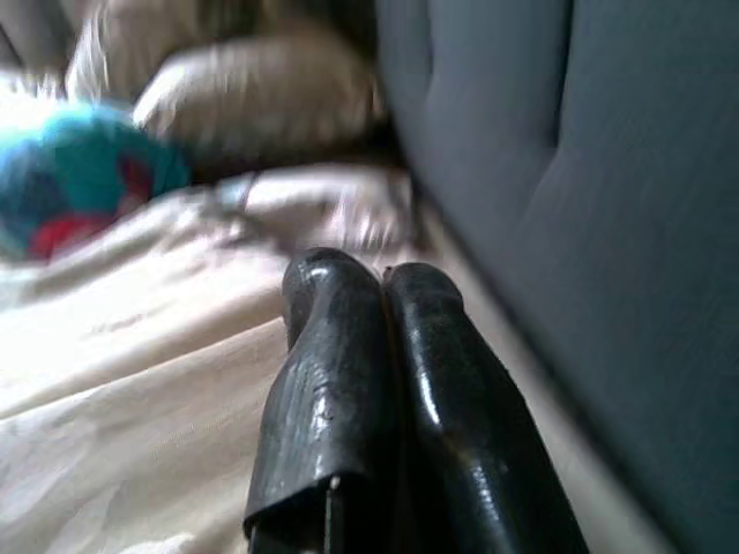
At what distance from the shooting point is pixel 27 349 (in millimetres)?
303

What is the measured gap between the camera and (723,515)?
217 millimetres

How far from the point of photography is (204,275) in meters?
0.31

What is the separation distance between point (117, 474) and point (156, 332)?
95 millimetres

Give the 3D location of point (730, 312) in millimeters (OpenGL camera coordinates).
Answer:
(149, -17, -189)

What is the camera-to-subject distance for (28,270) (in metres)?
0.39

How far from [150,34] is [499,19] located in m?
0.69

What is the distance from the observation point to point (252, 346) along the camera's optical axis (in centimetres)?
25.0

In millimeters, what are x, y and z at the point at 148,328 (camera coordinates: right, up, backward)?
(-137, -36, -287)

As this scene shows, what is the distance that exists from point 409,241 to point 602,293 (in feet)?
0.91

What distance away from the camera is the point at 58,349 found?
0.29m

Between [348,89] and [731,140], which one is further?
[348,89]

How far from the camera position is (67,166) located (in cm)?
49.0

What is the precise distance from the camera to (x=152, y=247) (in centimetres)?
36.2

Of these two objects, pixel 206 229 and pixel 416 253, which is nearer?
pixel 206 229

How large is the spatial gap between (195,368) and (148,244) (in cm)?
16.6

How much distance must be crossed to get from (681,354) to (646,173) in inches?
3.50

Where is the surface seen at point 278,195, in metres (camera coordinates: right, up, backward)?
(-0.110, 0.092, -0.561)

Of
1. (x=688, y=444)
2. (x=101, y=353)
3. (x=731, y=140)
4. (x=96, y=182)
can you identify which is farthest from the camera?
(x=96, y=182)

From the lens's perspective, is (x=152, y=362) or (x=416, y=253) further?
(x=416, y=253)

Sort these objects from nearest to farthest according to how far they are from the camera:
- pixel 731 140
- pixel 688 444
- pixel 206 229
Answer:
pixel 731 140, pixel 688 444, pixel 206 229

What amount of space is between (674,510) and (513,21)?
12.55 inches

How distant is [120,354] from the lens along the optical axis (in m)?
0.27
